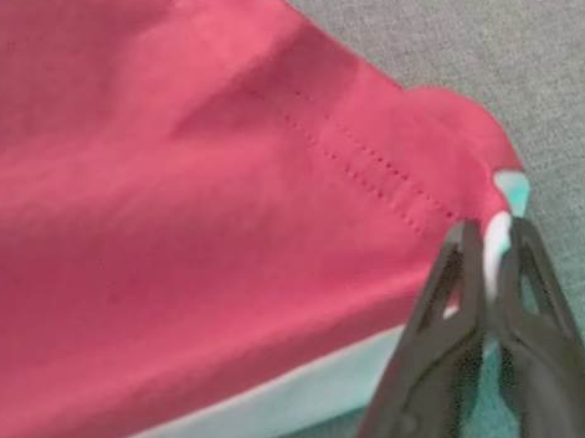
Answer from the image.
Pixel <432, 359> or pixel <473, 81>, which one's closer? Tell me briefly.
Answer:
Pixel <432, 359> is closest.
Let me know whether pixel <398, 227> is farther from the camera than 52mm. Answer yes or no.
Answer:
Yes.
I'd like the distance from the camera to pixel <158, 144>. A rough figure will do. Tell me briefly.
Answer:
Close to 150mm.
At what distance from the camera does pixel <188, 257> appear? A rough figure will do. Tell me briefly.
Answer:
That's 134mm.
What's the distance from my viewpoint to pixel <257, 94>? A rough figure will do. Tell me briefly.
Answer:
Pixel <257, 94> sits about 150mm away.
What's the depth to pixel <164, 334>? A rough figure will do. Tell me briefly.
Answer:
It's roughly 131mm from the lens.
Length of the straight line joining pixel <188, 257> and pixel <158, 144>? A rough figure will do. Tell me briefly.
Answer:
Roughly 30mm.
